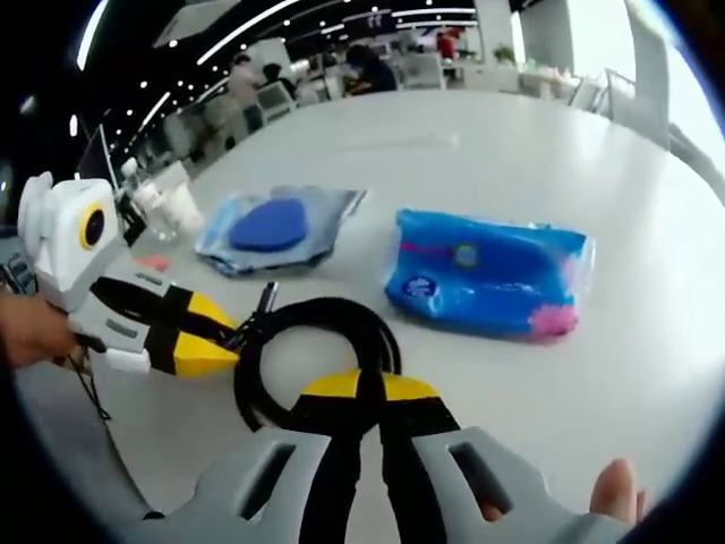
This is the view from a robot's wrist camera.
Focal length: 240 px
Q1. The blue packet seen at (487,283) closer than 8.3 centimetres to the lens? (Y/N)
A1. N

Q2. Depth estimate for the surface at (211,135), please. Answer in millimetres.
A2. about 3505 millimetres

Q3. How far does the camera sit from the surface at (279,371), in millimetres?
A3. about 144 millimetres

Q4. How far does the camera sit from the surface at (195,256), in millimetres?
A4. about 267 millimetres

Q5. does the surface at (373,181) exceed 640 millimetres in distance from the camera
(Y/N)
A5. N

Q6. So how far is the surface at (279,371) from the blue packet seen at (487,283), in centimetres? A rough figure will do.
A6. about 15 centimetres

